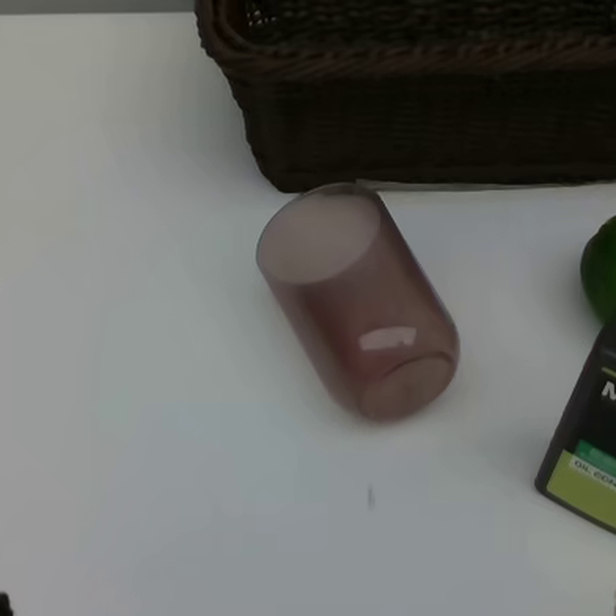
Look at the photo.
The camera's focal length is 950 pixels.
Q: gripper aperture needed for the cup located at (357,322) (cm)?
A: About 5.7 centimetres
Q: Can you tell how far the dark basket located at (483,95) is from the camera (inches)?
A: About 18.5 inches
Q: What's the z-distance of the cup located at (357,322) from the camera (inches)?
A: About 15.9 inches
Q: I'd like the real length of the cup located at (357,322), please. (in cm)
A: About 11.2 centimetres
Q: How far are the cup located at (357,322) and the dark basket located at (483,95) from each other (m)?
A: About 0.149 metres
